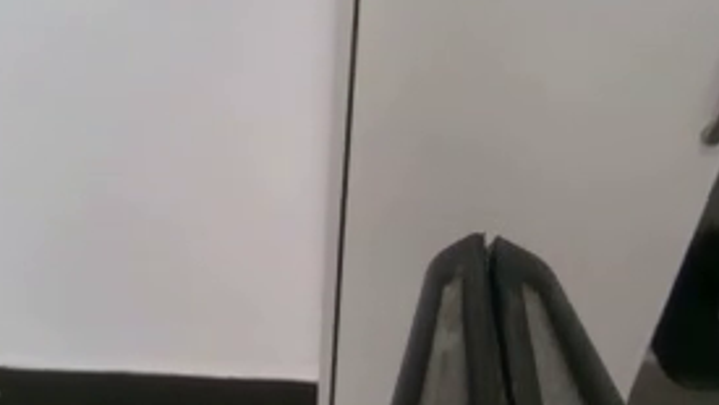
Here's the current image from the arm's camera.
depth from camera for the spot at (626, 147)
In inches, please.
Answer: 20.9
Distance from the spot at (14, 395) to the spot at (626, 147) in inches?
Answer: 32.5
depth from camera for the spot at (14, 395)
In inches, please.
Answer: 41.2
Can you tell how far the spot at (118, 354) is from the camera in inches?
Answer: 40.1
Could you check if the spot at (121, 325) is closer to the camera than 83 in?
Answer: yep
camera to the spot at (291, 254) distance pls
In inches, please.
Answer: 36.7
